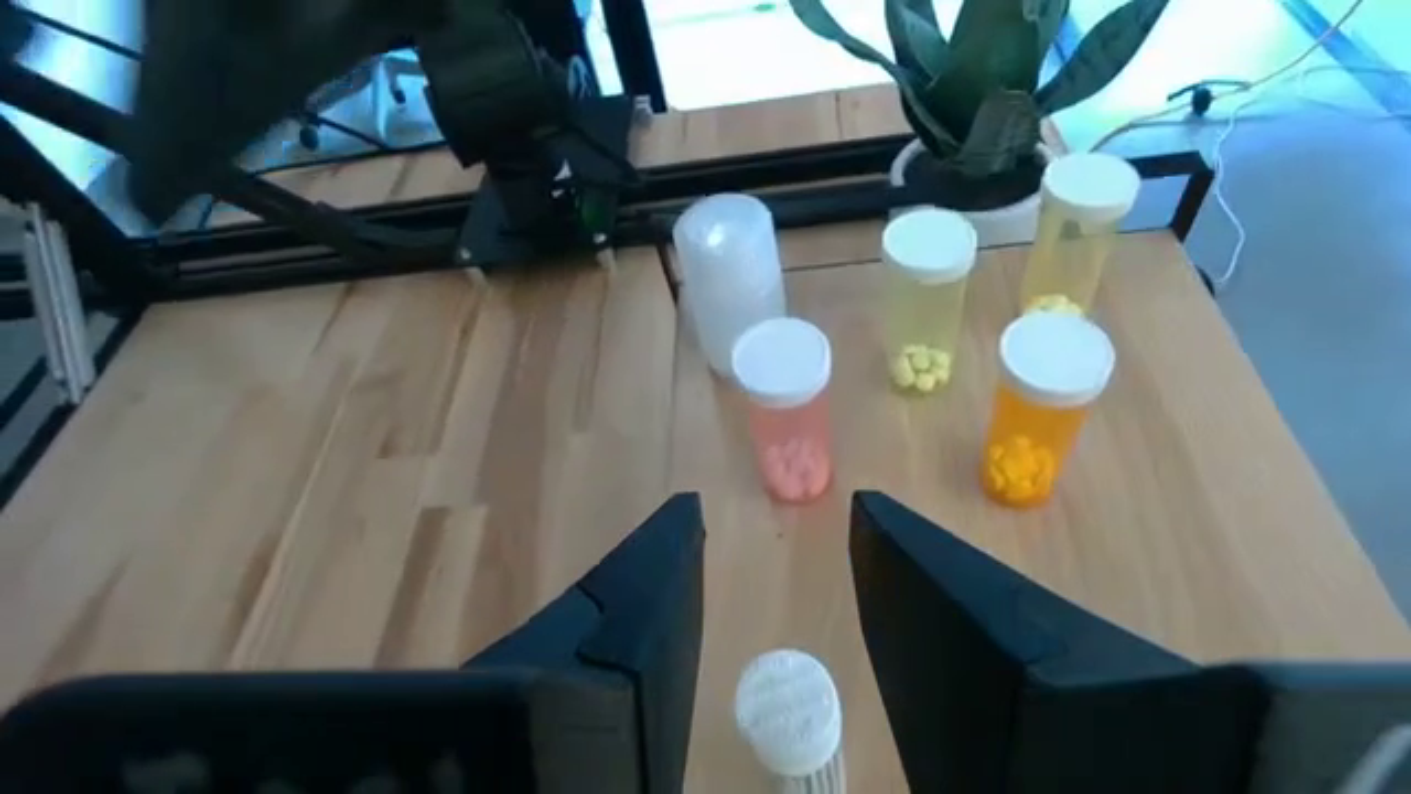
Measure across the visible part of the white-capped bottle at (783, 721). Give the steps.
Real size ≈ 2.0 cm
Edges: (737, 723), (843, 720)
Size in the image = √((843 - 737)² + (723 - 720)²) = 106 px
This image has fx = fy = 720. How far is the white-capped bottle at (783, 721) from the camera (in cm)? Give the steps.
Depth = focal length · real size / size in the image = 720 · 2.0 / 106 = 13.6 cm
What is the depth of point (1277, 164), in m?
1.759
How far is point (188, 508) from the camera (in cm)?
46.4
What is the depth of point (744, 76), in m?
2.251
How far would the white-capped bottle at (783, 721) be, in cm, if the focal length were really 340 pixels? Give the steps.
Depth = focal length · real size / size in the image = 340 · 2.0 / 106 = 6.4 cm
